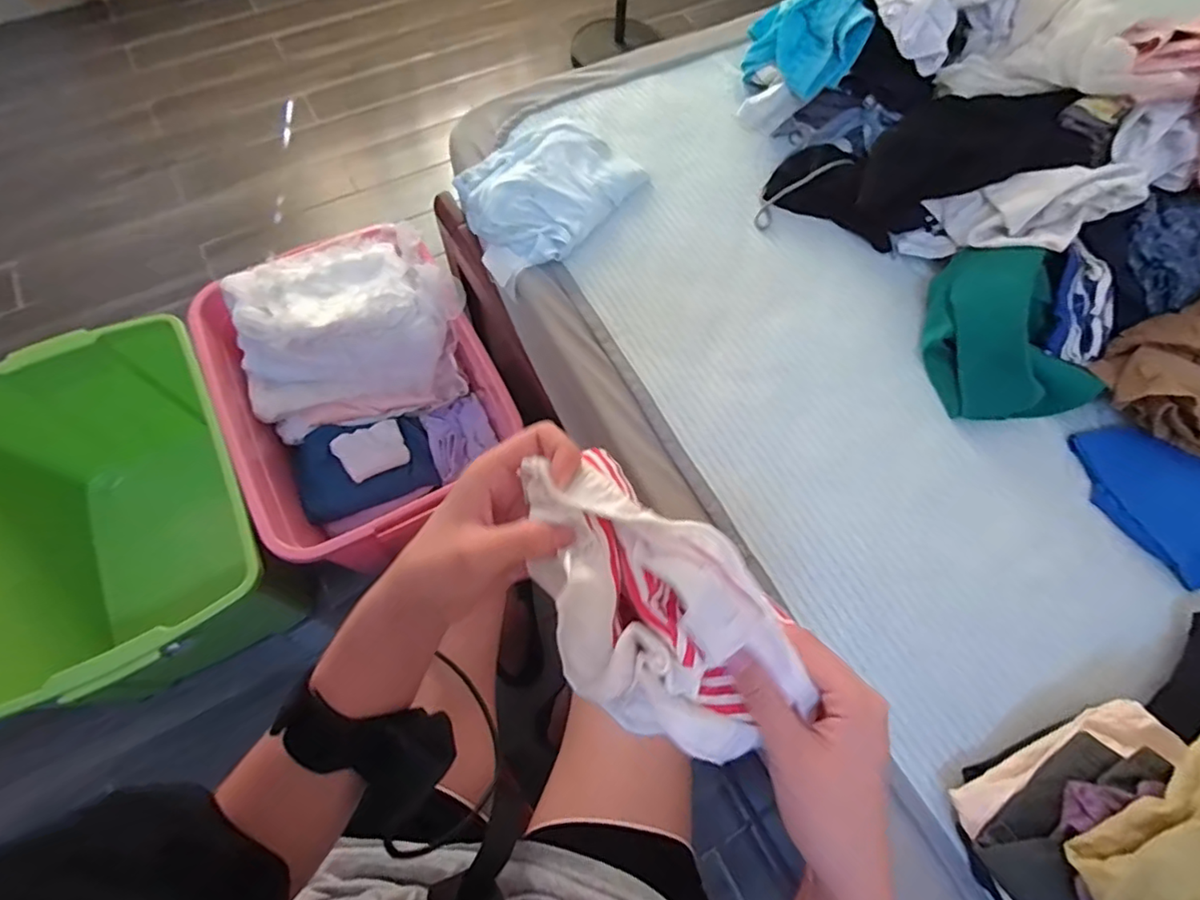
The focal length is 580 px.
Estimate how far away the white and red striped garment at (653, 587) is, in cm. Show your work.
Edge pixels: (582, 451), (735, 760)
Physical size ≈ 16.9 cm
Apparent size = √((735 - 582)² + (760 - 451)²) = 345 px
Depth = focal length × physical size / apparent size = 580 × 16.9 / 345 = 28.4 cm
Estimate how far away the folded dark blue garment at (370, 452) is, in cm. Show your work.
Edge pixels: (296, 485), (428, 437)
Physical size ≈ 24.7 cm
Apparent size = √((428 - 296)² + (485 - 437)²) = 140 px
Depth = focal length × physical size / apparent size = 580 × 24.7 / 140 = 102.3 cm
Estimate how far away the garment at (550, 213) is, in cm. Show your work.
Edge pixels: (487, 270), (636, 161)
Physical size ≈ 23.6 cm
Apparent size = √((636 - 487)² + (270 - 161)²) = 185 px
Depth = focal length × physical size / apparent size = 580 × 23.6 / 185 = 74.0 cm
